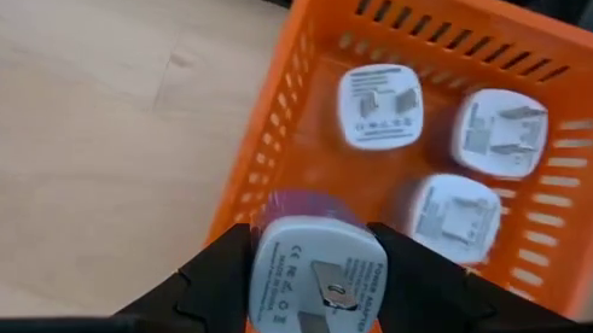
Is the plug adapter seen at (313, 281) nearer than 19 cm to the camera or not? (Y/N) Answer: Y
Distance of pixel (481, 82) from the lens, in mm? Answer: 162 mm
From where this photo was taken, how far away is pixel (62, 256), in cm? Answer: 16.9 cm
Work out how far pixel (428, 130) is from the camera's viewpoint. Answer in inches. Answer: 7.0 in
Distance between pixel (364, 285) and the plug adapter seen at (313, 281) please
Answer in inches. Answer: 0.5 in
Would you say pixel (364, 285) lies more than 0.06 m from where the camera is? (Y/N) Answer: Y
